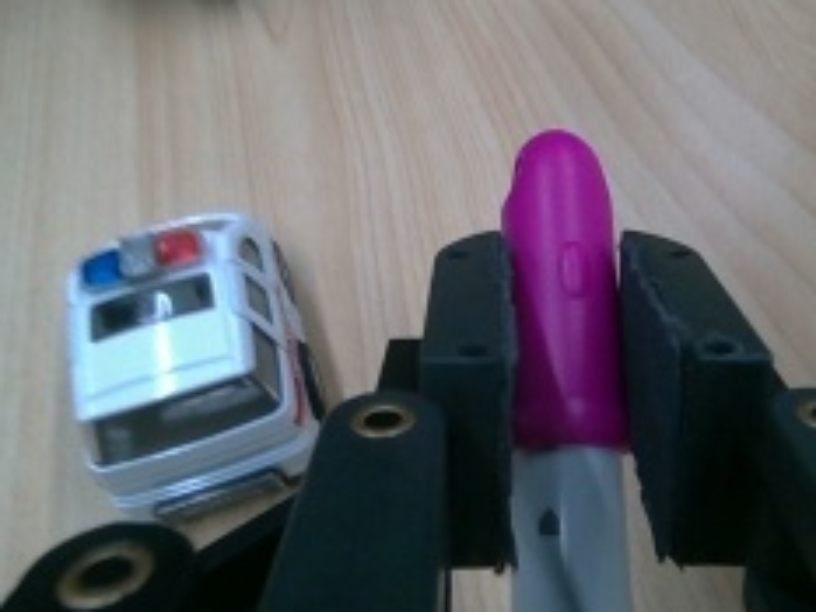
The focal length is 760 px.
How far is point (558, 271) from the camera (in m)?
0.103
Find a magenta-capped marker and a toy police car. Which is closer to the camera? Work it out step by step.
Magenta-capped marker: at (565, 295), depth ≈ 10.0 cm
Toy police car: at (187, 347), depth ≈ 12.7 cm
Comparison: 10.0 < 12.7
Closer: magenta-capped marker
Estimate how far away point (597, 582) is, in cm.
8.3
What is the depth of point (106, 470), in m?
0.129
